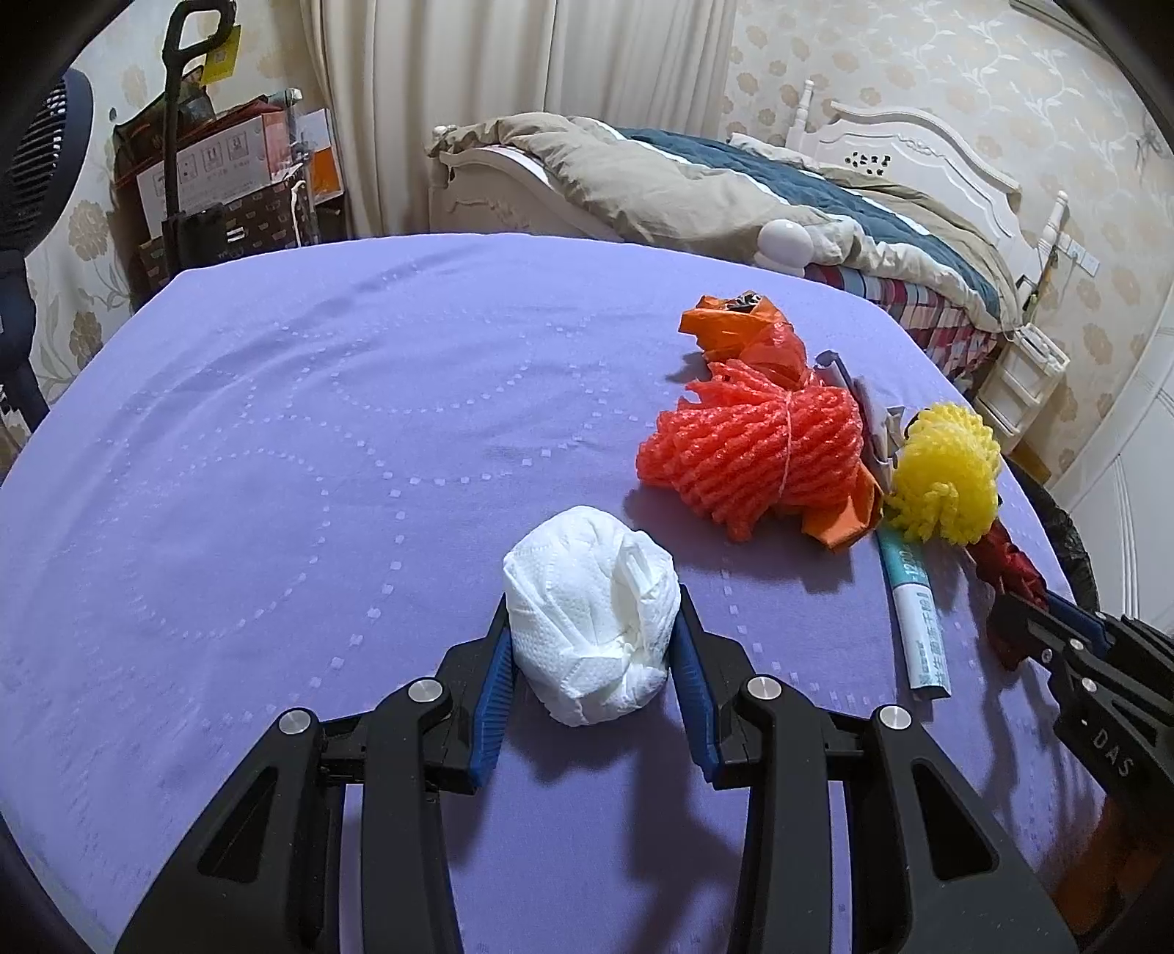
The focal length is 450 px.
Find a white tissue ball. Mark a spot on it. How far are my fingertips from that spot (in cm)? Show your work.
Where the fingertips would meet: pixel (591, 610), depth ≈ 13.1 cm
White tissue ball: pixel (593, 594), depth ≈ 10.1 cm
Forward = object depth - fingertip depth = 10.1 - 13.1 = -3.0 cm
Right of the fingertips ≈ 0.0 cm
Down from the fingertips ≈ -1.2 cm
Total distance = sqrt(forward^2 + right^2 + down^2) = sqrt((-3.0)^2 + 0.0^2 + (-1.2)^2) = 3.2 cm
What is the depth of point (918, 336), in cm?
75.4
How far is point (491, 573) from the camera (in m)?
0.14
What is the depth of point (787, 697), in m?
0.07
